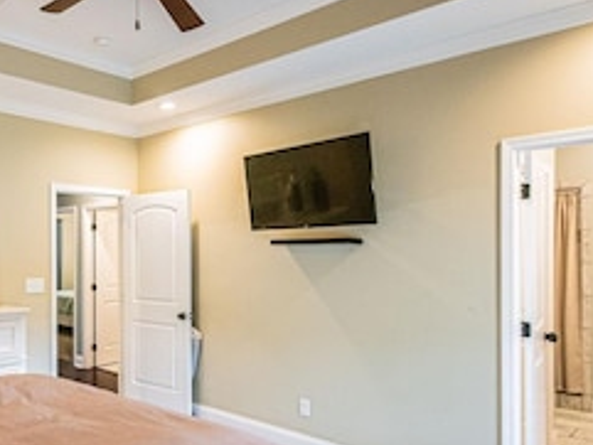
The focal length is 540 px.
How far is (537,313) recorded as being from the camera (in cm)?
367

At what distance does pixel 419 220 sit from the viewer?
3.62m

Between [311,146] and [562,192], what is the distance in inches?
113

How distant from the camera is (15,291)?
12.3 feet

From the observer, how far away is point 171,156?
466 centimetres

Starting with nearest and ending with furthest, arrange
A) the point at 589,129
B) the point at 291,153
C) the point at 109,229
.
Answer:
1. the point at 589,129
2. the point at 291,153
3. the point at 109,229

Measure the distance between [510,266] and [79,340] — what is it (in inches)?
187

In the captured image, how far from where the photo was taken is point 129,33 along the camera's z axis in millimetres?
3532

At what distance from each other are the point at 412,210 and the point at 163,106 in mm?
2006

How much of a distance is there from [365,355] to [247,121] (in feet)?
6.21

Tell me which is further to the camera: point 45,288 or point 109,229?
point 109,229

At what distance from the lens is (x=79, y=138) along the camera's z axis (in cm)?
432

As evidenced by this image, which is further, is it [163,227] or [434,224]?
[163,227]

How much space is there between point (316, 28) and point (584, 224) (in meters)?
3.39

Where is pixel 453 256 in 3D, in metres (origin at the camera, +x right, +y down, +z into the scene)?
(0.79, 0.22, 3.51)

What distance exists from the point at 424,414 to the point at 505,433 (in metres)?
0.41

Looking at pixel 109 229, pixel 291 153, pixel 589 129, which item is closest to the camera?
pixel 589 129

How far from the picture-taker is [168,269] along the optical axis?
14.3 ft

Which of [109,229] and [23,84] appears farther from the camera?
[109,229]

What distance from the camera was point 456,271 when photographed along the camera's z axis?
3.50m

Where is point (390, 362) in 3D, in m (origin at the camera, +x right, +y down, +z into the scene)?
(0.48, 0.88, 3.64)

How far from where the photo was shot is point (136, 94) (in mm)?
4181

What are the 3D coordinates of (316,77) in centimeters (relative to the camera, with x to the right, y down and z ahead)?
(3, -96, 394)
